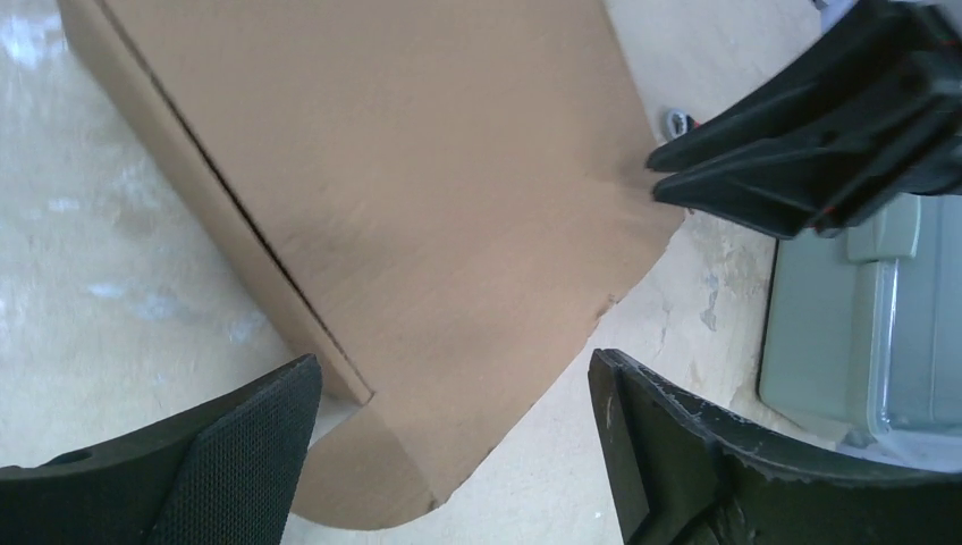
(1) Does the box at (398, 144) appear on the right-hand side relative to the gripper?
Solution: No.
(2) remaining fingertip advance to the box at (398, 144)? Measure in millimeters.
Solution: Around 104 mm to go.
